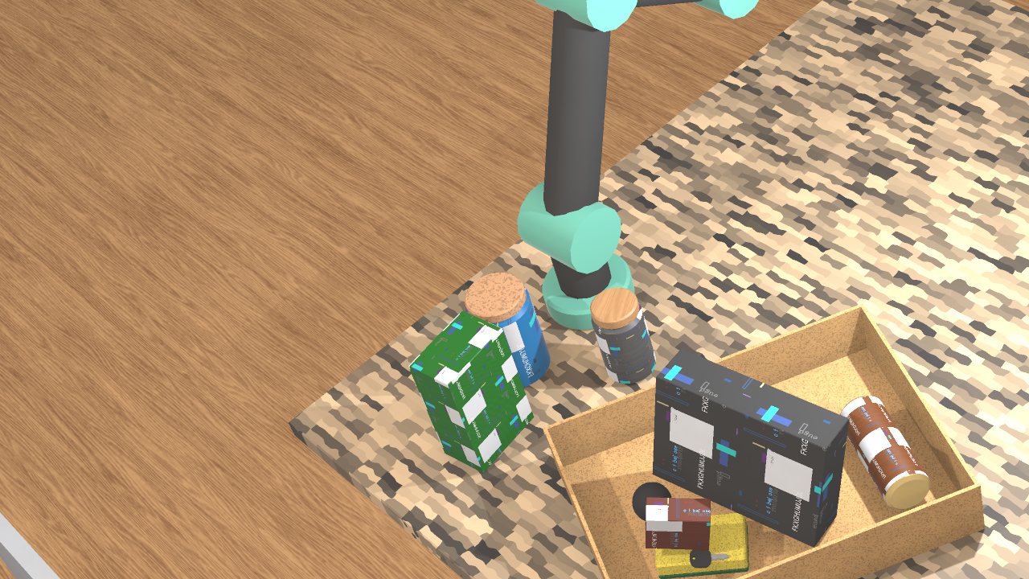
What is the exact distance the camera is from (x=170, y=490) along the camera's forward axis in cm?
329.3

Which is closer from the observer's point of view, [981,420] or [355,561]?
[981,420]

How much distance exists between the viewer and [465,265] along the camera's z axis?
351.9 cm

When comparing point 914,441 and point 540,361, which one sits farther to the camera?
point 540,361

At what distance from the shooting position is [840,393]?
2.15 meters

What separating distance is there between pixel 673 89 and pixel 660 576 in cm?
186.7

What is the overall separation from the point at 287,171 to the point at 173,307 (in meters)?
0.41

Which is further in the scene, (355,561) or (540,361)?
(355,561)

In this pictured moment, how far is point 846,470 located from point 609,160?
1639 mm

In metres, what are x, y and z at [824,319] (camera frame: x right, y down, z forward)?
(0.360, 0.035, 2.136)

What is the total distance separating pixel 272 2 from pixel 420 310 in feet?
3.85

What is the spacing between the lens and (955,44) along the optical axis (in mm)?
2533

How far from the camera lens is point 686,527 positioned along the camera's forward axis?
1.96m

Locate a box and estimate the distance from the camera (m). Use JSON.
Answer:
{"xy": [678, 523], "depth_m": 1.959}

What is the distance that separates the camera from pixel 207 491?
10.727 feet

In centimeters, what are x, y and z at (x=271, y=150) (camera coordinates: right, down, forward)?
(-51.8, -29.6, 391.6)

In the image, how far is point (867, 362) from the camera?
2.17 meters

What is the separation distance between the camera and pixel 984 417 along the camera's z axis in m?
2.08
